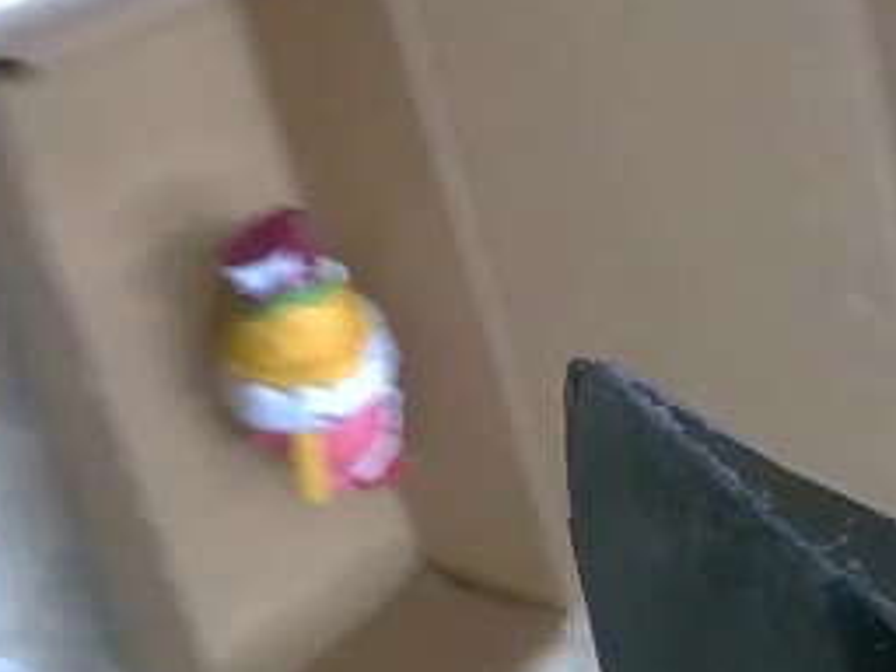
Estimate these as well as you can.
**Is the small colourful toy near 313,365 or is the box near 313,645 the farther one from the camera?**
The box

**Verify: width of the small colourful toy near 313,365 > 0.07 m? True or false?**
False

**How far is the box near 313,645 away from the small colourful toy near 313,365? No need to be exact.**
9 cm

